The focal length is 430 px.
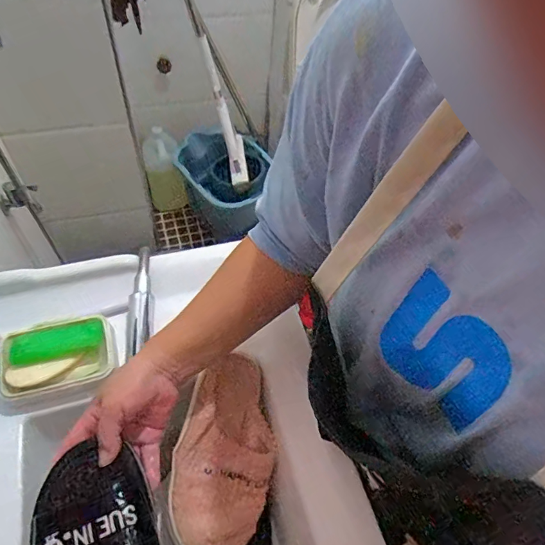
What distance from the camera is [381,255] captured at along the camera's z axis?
0.257 metres

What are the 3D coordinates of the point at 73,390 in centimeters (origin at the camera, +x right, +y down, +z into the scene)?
(-22.9, 13.6, 49.5)

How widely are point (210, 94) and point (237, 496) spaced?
1.806 m

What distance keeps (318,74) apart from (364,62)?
0.041 m

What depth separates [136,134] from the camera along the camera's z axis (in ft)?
5.010

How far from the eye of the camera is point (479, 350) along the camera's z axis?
235mm

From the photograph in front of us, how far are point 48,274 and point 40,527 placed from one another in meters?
0.291

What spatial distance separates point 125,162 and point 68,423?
1.177m

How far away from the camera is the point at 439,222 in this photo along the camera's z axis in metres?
0.234

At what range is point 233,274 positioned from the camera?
459 mm

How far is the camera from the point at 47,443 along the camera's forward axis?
48.9 centimetres

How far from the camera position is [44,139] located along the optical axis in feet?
3.656

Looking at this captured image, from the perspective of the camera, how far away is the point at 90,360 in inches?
19.74

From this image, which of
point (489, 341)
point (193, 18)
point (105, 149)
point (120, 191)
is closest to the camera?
point (489, 341)

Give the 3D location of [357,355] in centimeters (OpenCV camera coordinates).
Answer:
(5.8, 5.7, 29.7)

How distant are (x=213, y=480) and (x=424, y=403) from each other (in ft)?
1.083

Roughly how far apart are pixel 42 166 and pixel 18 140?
12.8cm

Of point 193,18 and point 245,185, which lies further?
point 245,185

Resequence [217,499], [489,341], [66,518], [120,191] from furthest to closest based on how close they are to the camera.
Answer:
[120,191] > [217,499] > [66,518] > [489,341]

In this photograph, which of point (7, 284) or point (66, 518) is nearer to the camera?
point (66, 518)

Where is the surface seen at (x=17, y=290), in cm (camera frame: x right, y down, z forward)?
(-31.6, 2.3, 53.4)

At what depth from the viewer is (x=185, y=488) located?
0.487 metres
